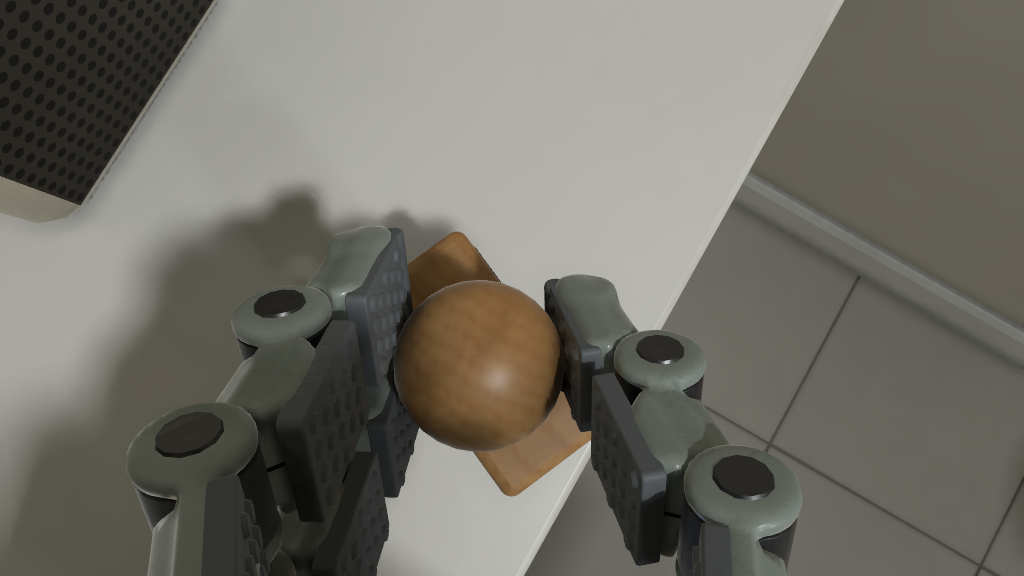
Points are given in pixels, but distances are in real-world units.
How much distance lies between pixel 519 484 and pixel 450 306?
0.227 feet

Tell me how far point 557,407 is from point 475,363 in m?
0.064

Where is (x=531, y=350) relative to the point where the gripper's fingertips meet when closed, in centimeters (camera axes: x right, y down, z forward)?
(0.9, 0.0, -1.7)

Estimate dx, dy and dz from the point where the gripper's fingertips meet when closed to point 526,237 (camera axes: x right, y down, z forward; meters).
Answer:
(0.011, -0.028, 0.106)

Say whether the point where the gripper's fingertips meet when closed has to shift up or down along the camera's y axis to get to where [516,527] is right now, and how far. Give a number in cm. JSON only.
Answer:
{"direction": "down", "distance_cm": 6.7}

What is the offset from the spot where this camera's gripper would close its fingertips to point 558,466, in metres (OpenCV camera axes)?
(0.021, 0.047, 0.100)

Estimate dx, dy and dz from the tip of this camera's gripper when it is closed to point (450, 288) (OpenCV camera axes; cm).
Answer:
(-0.5, -1.1, -1.2)

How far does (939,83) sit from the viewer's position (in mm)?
613

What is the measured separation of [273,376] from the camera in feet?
0.332

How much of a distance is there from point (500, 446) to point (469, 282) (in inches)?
1.16

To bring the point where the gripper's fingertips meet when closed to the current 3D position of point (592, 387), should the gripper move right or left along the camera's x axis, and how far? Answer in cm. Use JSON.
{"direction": "right", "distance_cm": 1.9}

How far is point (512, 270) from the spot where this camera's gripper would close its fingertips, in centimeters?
10.6

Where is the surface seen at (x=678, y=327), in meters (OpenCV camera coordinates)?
(0.233, 0.055, 1.055)

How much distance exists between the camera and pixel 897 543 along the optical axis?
3.403ft

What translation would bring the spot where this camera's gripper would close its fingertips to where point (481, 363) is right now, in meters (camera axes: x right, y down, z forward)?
(0.001, 0.002, -0.022)

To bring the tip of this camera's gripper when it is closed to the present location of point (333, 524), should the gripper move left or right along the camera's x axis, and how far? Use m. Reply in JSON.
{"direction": "left", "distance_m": 0.021}

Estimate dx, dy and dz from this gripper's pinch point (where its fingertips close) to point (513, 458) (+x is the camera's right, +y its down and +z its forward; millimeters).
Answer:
(6, 30, 36)

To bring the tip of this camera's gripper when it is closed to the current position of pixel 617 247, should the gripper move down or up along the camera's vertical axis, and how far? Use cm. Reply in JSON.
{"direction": "up", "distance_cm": 2.4}

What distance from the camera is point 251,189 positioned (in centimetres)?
25.0

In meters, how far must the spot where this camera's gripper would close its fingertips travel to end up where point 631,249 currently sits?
0.119
